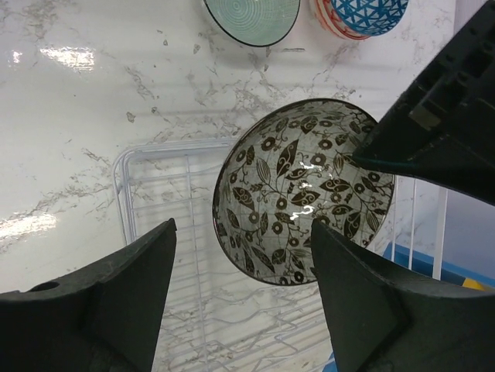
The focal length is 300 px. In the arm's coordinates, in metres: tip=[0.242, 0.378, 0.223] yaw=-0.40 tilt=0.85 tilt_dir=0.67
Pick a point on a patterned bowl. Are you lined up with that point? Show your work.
Patterned bowl: pixel (291, 173)
Where the gripper would land if lowered straight down: (219, 217)
Gap right in the image ~ 0.064 m
Gap up in the image ~ 0.020 m
Image right, in the arm's axes = (cos(yaw), sin(yaw)) = (cos(-0.40), sin(-0.40)) = (0.921, -0.389)
Image up, in the arm's axes = (-sin(yaw), cos(yaw)) = (0.389, 0.921)
Move = gap right * image right + gap up * image up = 0.064 * (0.921, -0.389) + 0.020 * (0.389, 0.921) = (0.067, -0.006) m
Target = tip + move = (0.242, 0.378) + (0.067, -0.006) = (0.309, 0.372) m
Length of the move = sqrt(0.067**2 + (-0.006)**2) = 0.067 m
Lined up (within 0.02 m)? 0.067 >= 0.02, so no
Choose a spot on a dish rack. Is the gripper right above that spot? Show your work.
Dish rack: pixel (227, 322)
Where the gripper would land if lowered straight down: (219, 217)
Gap right in the image ~ 0.090 m
Gap up in the image ~ -0.198 m
Image right, in the arm's axes = (cos(yaw), sin(yaw)) = (cos(-0.40), sin(-0.40)) = (0.921, -0.389)
Image up, in the arm's axes = (-sin(yaw), cos(yaw)) = (0.389, 0.921)
Move = gap right * image right + gap up * image up = 0.090 * (0.921, -0.389) + (-0.198) * (0.389, 0.921) = (0.006, -0.217) m
Target = tip + move = (0.242, 0.378) + (0.006, -0.217) = (0.248, 0.161) m
Length of the move = sqrt(0.006**2 + (-0.217)**2) = 0.217 m
Lined up (within 0.02 m)? 0.217 >= 0.02, so no
